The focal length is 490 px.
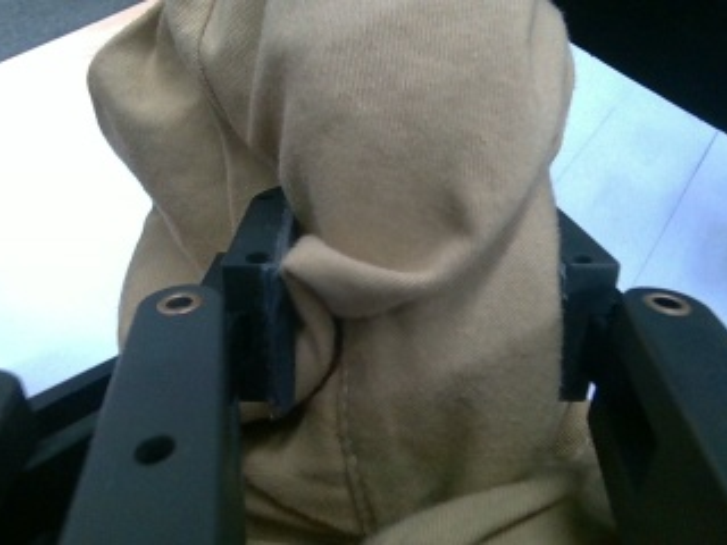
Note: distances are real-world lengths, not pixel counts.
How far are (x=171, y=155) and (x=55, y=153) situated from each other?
0.299m

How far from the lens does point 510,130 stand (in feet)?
0.262

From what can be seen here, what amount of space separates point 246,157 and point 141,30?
1.51 inches

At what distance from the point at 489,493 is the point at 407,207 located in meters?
0.051

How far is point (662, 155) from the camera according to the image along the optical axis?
445mm

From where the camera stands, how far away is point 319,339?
91mm

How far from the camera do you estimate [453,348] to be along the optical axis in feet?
0.275

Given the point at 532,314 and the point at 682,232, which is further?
the point at 682,232

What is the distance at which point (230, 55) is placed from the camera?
9.6 centimetres

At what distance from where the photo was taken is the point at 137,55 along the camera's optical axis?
0.354 feet

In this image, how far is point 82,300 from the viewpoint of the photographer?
0.290m

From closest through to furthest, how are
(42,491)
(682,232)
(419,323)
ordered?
(42,491) < (419,323) < (682,232)

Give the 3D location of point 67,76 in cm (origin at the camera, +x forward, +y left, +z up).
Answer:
(38.3, 23.2, 15.4)

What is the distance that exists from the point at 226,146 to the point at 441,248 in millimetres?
54

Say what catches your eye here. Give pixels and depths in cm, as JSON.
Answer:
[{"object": "cloth", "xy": [394, 205], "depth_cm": 8.2}]

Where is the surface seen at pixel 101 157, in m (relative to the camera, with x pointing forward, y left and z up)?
(0.346, 0.185, 0.081)

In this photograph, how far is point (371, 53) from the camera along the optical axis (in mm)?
79

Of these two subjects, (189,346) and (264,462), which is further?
(264,462)
